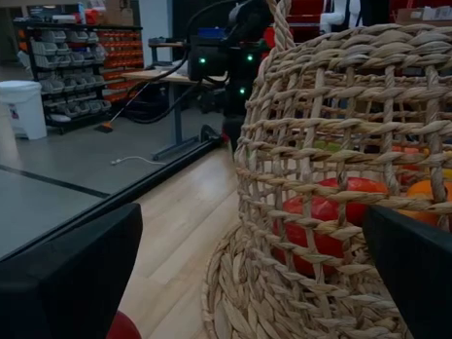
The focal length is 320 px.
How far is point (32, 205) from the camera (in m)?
2.022
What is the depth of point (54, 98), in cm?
327.9
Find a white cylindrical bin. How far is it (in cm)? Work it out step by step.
Position in the image: (19, 92)
Edges: (17, 81), (24, 136)
Span in the image = √((24 − 17)² + (136 − 81)²) = 55 px
True span ≈ 52.0 cm
Depth = focal length × true span / span in the image = 320 × 52.0 / 55 = 302.5 cm
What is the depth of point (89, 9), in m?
3.520
